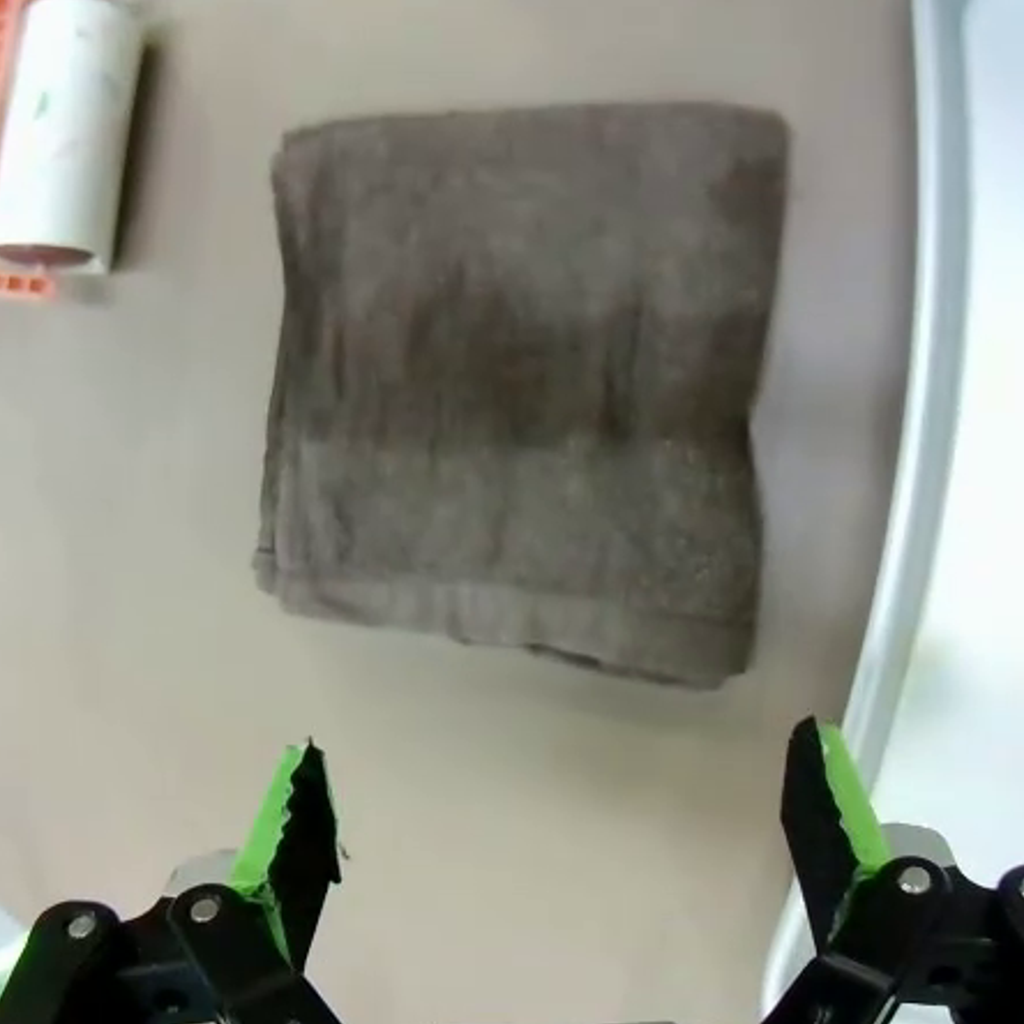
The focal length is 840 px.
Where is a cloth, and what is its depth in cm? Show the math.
Position in the image: (529, 384)
Opposite edges: (498, 647), (534, 108)
Span in the image = sqrt((534 - 498)^2 + (647 - 108)^2) = 540 px
Actual span ≈ 15.6 cm
Distance from the camera = focal length * actual span / span in the image = 840 * 15.6 / 540 = 24.3 cm
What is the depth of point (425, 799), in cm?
26.7
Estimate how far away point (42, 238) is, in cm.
27.1
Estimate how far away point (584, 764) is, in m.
0.240
